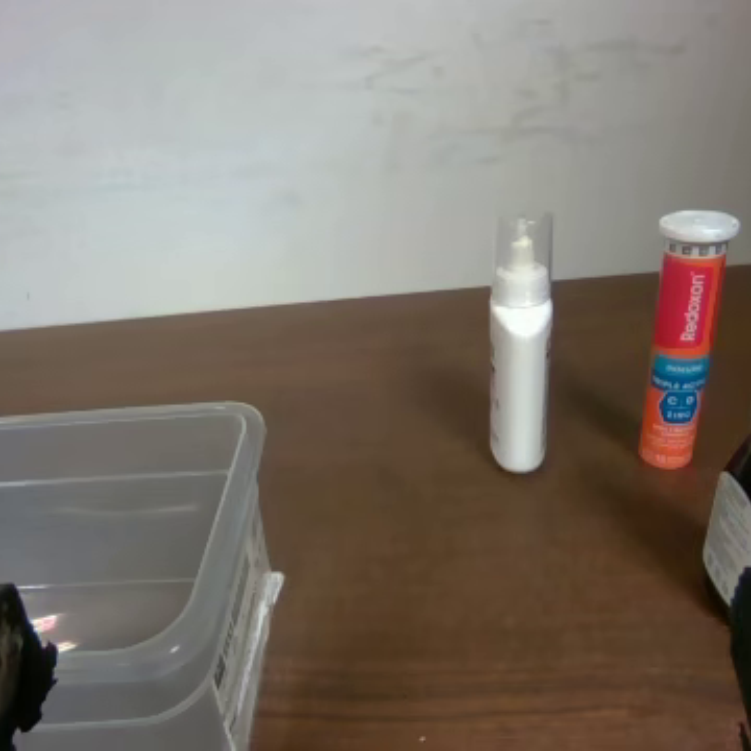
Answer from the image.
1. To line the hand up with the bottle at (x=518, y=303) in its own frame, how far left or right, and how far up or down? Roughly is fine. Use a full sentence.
In the tool frame, pointing the fingers straight at the bottle at (x=518, y=303) calls for a shift of 8 centimetres to the right and 4 centimetres down.
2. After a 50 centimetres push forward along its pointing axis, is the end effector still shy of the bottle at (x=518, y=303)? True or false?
false
